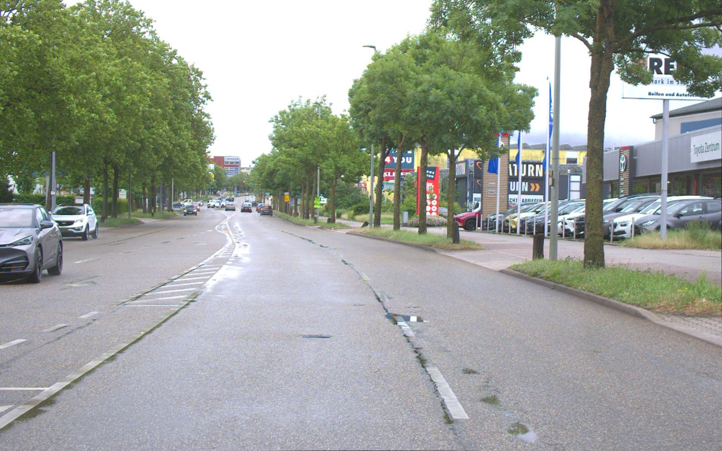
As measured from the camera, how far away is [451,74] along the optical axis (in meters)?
42.6

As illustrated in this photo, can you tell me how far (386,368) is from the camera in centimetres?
1269

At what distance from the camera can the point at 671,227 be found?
42.1m

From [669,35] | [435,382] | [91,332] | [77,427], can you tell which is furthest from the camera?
[669,35]

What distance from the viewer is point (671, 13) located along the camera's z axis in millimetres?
25109

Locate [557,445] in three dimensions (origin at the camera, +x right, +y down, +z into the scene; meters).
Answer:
(1.34, 1.51, 8.69)

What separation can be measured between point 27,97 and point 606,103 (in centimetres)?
3528

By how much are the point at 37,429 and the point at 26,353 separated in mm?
4879

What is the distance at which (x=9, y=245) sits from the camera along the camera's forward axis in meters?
25.4

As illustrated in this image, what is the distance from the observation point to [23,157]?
73565mm

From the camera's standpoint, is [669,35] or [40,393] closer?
[40,393]

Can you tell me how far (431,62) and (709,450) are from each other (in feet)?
142

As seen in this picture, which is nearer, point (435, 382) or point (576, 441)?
point (576, 441)

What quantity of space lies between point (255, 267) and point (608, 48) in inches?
471

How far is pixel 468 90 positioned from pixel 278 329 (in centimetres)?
2595

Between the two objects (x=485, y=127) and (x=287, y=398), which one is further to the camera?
(x=485, y=127)

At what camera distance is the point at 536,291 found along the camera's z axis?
943 inches

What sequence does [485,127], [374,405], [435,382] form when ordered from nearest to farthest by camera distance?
[374,405], [435,382], [485,127]

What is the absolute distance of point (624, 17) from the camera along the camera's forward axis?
23230 mm

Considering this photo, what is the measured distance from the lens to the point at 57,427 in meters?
9.29

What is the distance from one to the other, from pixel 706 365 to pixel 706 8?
14.0 m

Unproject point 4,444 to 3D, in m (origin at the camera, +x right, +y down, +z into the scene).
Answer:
(-2.37, 1.49, 8.62)

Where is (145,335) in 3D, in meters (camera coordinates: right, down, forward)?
(-2.63, 1.40, 15.86)
